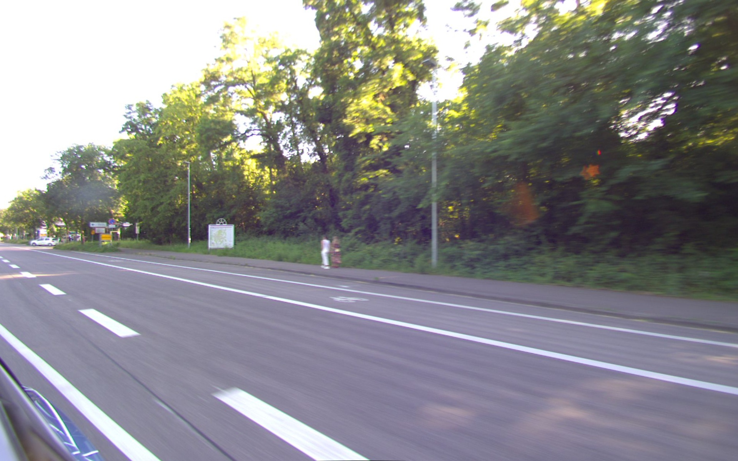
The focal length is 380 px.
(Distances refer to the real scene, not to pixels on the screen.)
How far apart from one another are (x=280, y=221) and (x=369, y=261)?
53.1 feet

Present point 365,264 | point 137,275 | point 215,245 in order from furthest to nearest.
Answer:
point 215,245
point 365,264
point 137,275

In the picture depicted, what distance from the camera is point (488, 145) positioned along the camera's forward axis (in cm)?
1246

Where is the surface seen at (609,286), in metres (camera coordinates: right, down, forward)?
(7.36, 1.67, 11.46)

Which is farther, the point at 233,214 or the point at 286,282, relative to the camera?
the point at 233,214

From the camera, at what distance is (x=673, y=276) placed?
10.7 meters

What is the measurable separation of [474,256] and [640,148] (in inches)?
252

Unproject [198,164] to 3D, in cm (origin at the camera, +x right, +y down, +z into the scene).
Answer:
(-1704, -651, 3962)

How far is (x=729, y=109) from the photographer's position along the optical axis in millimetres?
8601

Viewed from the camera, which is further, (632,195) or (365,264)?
(365,264)

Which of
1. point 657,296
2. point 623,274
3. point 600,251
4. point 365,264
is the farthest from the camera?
point 365,264

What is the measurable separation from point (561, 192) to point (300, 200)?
21710 mm

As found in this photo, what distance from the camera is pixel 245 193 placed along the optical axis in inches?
1588

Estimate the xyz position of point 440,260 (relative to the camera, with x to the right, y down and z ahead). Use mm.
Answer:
(3368, 1320, 16783)

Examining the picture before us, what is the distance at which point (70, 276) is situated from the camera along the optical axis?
1489cm

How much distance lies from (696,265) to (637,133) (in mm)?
4095

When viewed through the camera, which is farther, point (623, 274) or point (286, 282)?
point (286, 282)

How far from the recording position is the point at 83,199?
142 feet

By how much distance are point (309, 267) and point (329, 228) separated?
10.3 meters

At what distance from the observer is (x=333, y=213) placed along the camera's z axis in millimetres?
32581

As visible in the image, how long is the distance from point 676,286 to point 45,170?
186 ft

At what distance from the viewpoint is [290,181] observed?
34.2m

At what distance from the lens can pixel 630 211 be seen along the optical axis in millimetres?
12508
